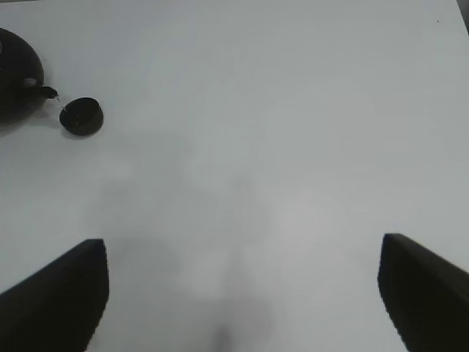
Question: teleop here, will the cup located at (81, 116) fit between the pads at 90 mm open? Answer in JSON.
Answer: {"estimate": true}

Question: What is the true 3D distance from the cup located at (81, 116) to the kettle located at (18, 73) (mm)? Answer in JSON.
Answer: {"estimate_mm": 79}

